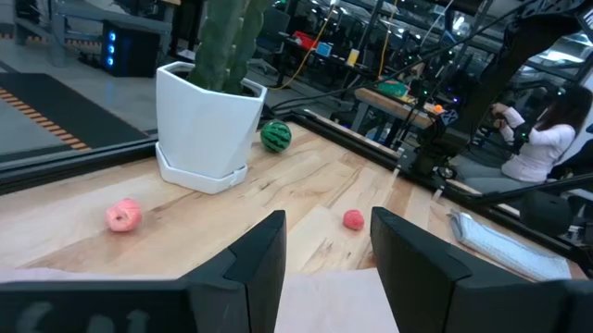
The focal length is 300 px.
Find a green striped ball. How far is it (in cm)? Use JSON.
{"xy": [274, 134], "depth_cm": 57.7}
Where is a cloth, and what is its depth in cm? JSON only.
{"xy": [540, 265], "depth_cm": 51.9}
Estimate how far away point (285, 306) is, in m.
0.288
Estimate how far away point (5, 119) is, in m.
1.662
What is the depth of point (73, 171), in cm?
34.2
